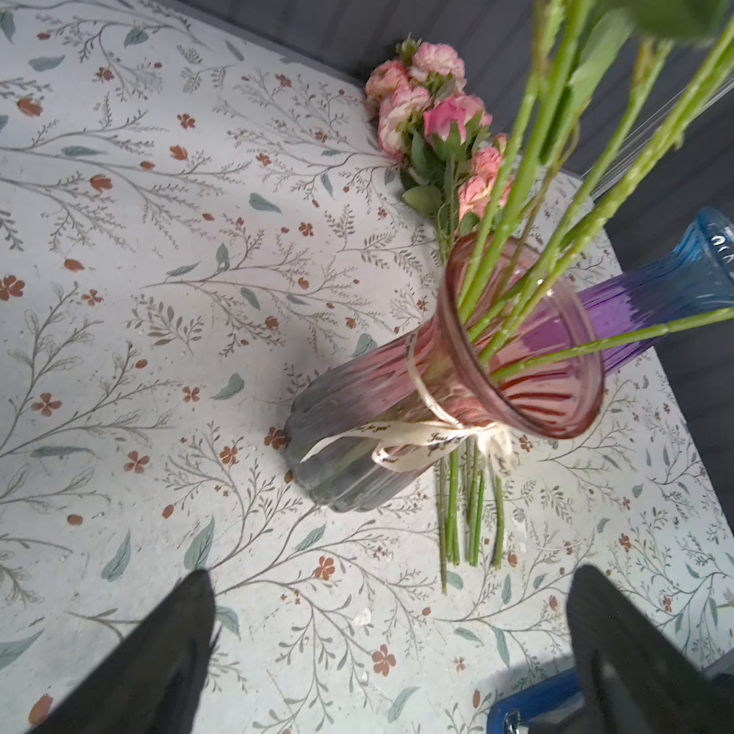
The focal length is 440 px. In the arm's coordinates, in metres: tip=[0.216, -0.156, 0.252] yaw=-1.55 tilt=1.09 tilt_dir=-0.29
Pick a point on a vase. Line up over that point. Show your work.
Vase: at (547, 402)
Going straight down, the gripper lands at: (188, 618)
Gap right in the image ≈ 0.115 m
Gap up in the image ≈ 0.082 m
Image right, in the arm's axes = (cos(yaw), sin(yaw)) = (cos(-1.55), sin(-1.55)) = (0.021, -1.000)
Image up, in the arm's axes = (-sin(yaw), cos(yaw)) = (1.000, 0.021)
Move = gap right * image right + gap up * image up = 0.115 * (0.021, -1.000) + 0.082 * (1.000, 0.021) = (0.084, -0.113) m
Target = tip + move = (0.216, -0.156) + (0.084, -0.113) = (0.300, -0.269) m
Length of the move = sqrt(0.084^2 + (-0.113)^2) = 0.141 m
Lined up to begin with (within 0.02 m)? 0.141 >= 0.02, so no
